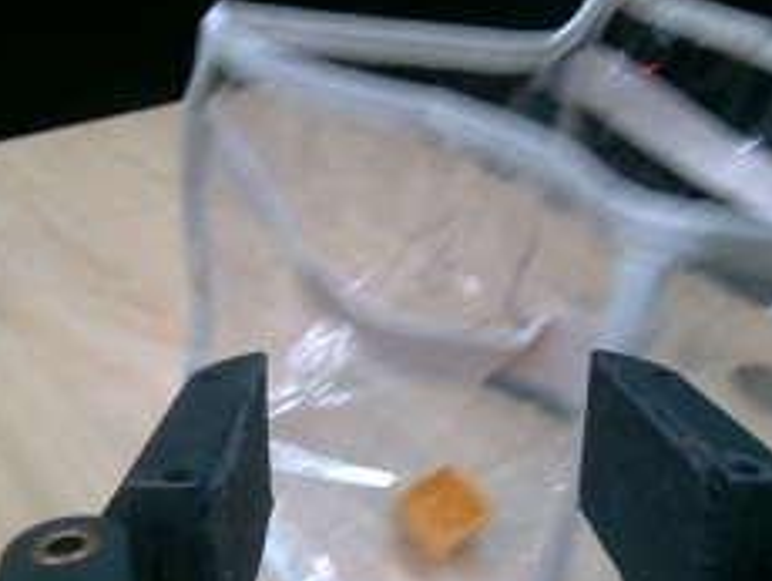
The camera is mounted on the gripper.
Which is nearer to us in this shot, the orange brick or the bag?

the bag

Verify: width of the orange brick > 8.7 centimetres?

no

